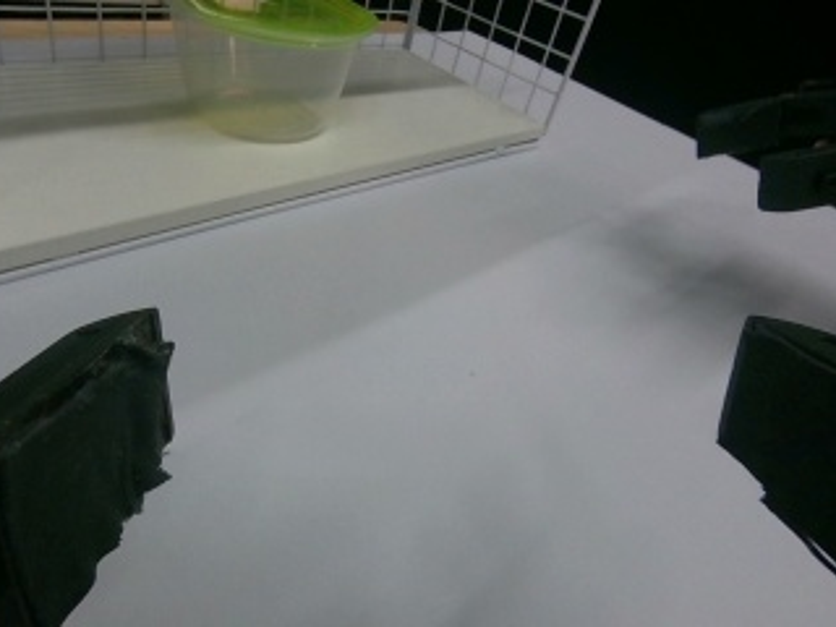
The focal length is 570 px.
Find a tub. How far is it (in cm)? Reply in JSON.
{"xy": [262, 64], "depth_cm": 26.7}
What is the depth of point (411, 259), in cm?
27.5
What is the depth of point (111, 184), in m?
0.240
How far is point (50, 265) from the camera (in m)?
0.211
